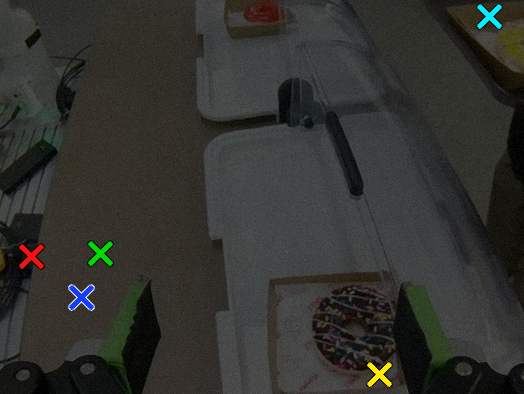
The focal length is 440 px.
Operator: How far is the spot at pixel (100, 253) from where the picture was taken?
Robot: About 557 mm
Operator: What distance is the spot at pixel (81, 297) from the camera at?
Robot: About 516 mm
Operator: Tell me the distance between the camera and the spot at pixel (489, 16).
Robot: About 432 mm
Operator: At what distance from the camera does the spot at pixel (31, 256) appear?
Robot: About 714 mm
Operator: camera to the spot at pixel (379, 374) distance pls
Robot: About 410 mm
